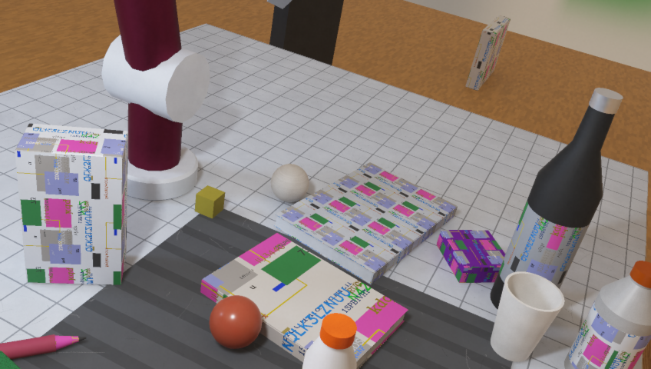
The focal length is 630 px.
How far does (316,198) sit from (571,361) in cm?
40.1

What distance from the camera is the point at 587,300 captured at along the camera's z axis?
0.869 meters

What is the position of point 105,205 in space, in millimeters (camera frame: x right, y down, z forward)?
(-234, 22, 675)

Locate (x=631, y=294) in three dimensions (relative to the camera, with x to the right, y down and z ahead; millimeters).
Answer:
(322, 115, 668)

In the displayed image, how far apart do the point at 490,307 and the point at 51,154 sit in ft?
1.820

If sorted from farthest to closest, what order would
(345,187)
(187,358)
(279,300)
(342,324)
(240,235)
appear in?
(345,187) > (240,235) > (279,300) > (187,358) > (342,324)

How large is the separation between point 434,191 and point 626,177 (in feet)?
1.441

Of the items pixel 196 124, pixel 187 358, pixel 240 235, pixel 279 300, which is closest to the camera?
pixel 187 358

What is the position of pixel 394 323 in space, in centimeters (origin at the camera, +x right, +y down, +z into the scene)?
(8.0, 16.0, 73.1)

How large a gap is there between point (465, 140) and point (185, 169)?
58.9cm

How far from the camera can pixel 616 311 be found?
67.2 centimetres

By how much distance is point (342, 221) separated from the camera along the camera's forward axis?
0.892m

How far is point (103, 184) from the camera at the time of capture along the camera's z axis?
66.1 cm

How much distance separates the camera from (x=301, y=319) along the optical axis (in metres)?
0.709

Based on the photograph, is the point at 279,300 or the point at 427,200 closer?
the point at 279,300

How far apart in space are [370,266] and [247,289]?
16.8cm

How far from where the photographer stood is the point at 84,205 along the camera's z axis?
67.1 centimetres

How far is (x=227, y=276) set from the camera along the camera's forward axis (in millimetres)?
750

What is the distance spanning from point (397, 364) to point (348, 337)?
199mm

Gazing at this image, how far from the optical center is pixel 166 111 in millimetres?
819

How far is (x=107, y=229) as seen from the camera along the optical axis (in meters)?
0.691

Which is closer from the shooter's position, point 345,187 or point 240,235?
point 240,235
